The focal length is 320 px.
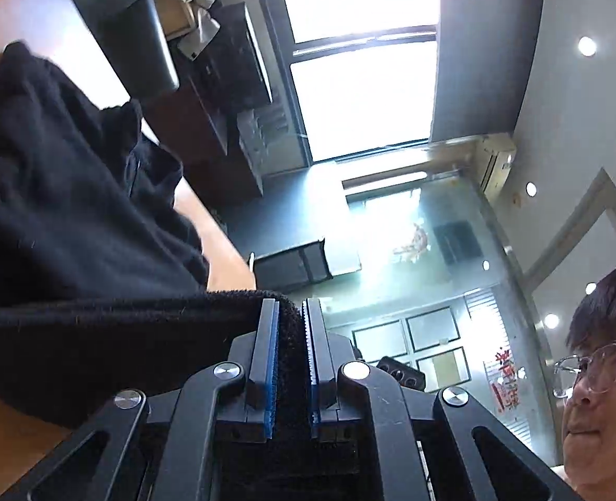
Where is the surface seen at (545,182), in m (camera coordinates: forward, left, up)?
(2.076, -1.940, 0.500)

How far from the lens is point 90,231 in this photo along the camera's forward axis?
29.5 cm

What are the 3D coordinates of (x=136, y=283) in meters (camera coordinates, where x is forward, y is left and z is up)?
(0.365, 0.213, -0.044)

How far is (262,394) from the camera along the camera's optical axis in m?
0.078

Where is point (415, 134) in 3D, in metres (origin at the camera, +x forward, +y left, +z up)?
(2.579, -0.944, 0.986)

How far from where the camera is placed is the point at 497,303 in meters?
2.152

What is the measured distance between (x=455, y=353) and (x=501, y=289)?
65.7 centimetres

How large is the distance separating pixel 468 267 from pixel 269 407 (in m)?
2.537

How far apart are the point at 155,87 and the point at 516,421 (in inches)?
116.41

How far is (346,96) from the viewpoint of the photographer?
2.144m

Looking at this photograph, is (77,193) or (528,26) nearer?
(77,193)

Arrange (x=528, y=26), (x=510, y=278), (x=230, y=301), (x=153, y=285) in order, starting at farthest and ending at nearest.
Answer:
(x=510, y=278) → (x=528, y=26) → (x=153, y=285) → (x=230, y=301)

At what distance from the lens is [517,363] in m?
2.009

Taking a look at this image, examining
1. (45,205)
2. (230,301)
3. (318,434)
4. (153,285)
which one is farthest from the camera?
(153,285)

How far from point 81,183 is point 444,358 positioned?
2241 millimetres

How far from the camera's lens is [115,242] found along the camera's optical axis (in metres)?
0.344

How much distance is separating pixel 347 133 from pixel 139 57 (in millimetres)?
1877

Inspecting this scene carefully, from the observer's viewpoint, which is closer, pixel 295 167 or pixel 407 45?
pixel 407 45

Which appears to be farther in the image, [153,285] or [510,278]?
[510,278]

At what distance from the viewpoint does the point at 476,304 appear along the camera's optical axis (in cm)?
214.9

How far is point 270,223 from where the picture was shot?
2.433m

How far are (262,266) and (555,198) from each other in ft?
7.532

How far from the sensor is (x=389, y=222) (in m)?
2.558
